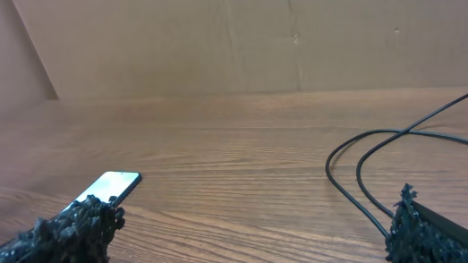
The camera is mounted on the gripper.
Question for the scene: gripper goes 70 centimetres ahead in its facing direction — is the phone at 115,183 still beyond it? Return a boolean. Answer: False
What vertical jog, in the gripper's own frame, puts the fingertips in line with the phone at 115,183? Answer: 22.0 centimetres down
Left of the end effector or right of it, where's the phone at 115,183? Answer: Left
